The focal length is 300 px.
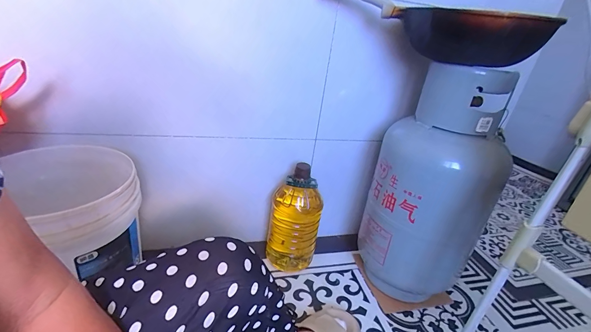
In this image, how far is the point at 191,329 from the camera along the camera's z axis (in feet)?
1.151

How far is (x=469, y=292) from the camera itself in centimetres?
96.7

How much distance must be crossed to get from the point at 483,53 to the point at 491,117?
146 millimetres

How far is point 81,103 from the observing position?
2.491ft

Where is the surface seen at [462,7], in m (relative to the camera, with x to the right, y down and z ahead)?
(0.294, -0.279, 0.528)

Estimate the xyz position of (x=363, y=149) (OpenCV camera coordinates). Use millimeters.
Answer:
(225, -54, 988)

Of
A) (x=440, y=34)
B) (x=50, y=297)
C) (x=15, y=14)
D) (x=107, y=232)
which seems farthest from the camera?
(x=15, y=14)

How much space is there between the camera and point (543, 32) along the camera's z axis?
521 mm

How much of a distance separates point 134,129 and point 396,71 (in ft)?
2.340

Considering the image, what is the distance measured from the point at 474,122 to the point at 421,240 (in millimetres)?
303

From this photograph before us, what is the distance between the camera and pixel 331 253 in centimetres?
106.4

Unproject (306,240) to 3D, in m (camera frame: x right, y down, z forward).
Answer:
(0.036, 0.232, 0.933)

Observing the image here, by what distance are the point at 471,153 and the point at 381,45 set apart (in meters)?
0.337

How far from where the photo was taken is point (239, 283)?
38.0 centimetres

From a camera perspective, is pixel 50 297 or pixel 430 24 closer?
pixel 50 297

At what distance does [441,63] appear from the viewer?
646 mm

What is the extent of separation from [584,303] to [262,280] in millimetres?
1120

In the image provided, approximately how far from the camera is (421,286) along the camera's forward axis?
2.673 feet

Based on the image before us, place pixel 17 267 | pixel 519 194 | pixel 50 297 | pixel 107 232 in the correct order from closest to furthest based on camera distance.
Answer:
1. pixel 17 267
2. pixel 50 297
3. pixel 107 232
4. pixel 519 194

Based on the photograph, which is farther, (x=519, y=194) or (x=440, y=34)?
(x=519, y=194)

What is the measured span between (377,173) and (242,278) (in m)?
0.551

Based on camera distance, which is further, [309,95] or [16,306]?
[309,95]

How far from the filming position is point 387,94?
0.877 meters
